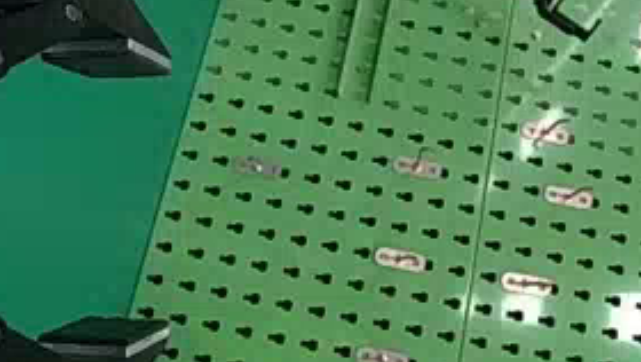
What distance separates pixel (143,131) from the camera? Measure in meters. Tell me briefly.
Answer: About 0.722 m.
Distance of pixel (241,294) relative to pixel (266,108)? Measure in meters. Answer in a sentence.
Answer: The distance is about 0.305 m.
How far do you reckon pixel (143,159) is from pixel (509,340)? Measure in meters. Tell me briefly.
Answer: Roughly 0.600 m.
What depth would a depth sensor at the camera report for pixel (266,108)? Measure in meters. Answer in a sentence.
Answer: Pixel (266,108) sits about 0.847 m away.
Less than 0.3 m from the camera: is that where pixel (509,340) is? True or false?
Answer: false
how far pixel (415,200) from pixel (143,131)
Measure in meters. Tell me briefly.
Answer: roughly 0.411 m
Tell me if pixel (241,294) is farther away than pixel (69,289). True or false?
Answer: true
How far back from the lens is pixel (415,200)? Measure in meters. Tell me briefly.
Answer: About 0.775 m.
